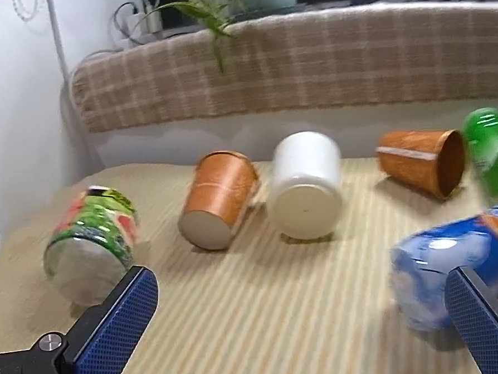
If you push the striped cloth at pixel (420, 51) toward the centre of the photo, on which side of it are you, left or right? right
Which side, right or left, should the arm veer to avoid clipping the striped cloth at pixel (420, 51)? left
